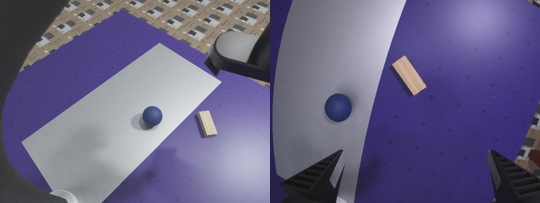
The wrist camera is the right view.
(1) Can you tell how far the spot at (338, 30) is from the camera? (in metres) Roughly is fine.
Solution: 0.34
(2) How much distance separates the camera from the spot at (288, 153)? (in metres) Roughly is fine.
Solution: 0.42
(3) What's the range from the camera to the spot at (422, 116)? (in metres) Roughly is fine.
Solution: 0.37
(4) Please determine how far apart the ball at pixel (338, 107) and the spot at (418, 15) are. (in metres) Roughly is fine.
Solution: 0.23
